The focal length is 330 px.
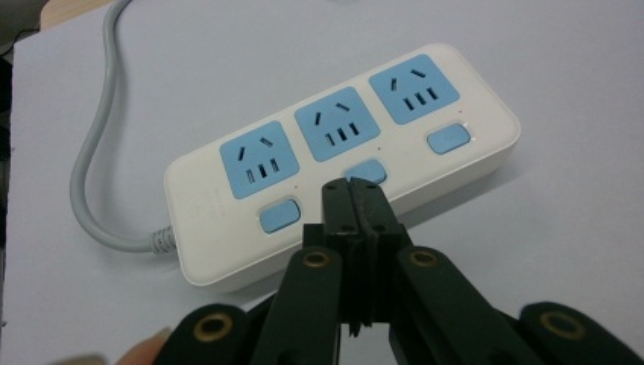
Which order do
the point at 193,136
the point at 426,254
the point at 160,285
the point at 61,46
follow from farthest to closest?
the point at 61,46 → the point at 193,136 → the point at 160,285 → the point at 426,254

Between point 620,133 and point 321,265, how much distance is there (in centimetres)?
18.7

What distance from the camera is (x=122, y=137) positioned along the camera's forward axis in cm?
22.4

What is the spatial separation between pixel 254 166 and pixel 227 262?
0.047 meters

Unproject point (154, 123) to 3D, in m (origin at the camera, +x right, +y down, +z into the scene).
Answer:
(-0.115, -0.040, 0.224)

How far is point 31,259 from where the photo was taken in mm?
196

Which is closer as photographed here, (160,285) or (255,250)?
(255,250)

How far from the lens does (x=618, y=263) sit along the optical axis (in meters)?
0.144

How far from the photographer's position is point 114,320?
0.172 meters

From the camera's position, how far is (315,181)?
5.99 inches

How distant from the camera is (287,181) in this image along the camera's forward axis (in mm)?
155

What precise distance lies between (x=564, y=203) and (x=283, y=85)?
6.77 inches

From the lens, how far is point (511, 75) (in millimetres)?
193

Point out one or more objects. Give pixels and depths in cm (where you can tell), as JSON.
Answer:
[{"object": "strip", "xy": [424, 163], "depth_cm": 14.7}, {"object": "grey cable", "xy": [81, 166]}]

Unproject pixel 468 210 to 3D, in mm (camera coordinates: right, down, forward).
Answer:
(73, 14, 164)

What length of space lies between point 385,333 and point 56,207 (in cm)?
21.4

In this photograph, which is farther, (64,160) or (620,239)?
(64,160)

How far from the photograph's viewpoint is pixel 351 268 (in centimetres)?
7.9
